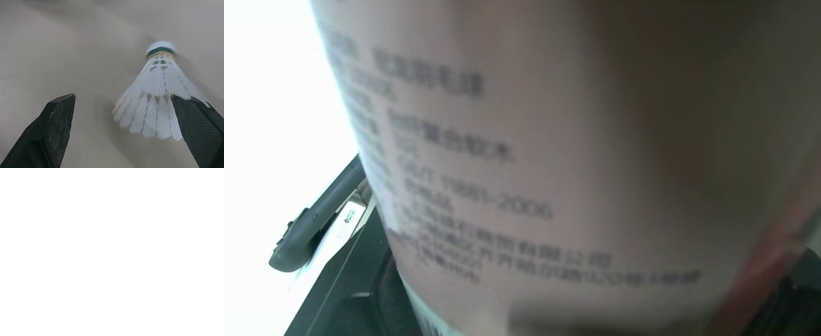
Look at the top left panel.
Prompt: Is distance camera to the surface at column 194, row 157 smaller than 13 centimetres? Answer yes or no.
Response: yes

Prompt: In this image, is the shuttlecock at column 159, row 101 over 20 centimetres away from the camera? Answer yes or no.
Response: no

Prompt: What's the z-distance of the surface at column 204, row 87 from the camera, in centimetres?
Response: 12.5 centimetres

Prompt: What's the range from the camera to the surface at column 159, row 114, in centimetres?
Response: 11.7 centimetres

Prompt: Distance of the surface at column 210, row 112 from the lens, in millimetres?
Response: 65 millimetres

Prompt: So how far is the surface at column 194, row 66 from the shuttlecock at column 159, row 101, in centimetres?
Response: 5.6 centimetres

